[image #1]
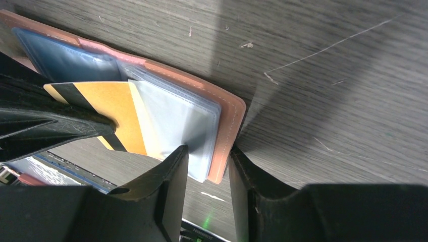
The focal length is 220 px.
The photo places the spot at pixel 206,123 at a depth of 4.8 inches.
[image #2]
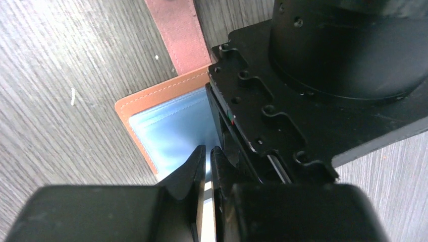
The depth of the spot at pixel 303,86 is 3.1 inches.
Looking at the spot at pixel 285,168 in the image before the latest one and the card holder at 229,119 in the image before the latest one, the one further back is the spot at pixel 285,168 in the image before the latest one.
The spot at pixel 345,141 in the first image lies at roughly 4.1 inches from the camera.
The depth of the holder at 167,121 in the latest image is 5.4 inches.
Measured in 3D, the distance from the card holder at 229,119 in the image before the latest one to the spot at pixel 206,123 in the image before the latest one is 0.5 inches.
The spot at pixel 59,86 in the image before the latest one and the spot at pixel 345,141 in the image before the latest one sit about 6.1 inches from each other.
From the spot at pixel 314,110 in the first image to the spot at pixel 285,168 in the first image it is 2.1 inches.
